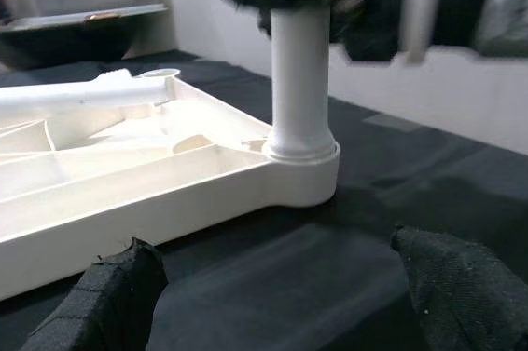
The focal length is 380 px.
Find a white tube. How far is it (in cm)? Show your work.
Position in the image: (299, 137)
Edges: (301, 9), (301, 161)
Span in pixels = 161 - 9 = 152 px
Actual span ~ 9.5 cm
Distance = focal length * actual span / span in pixels = 380 * 9.5 / 152 = 23.8 cm
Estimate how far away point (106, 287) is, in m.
0.07
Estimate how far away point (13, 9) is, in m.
0.81
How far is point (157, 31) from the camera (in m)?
0.85
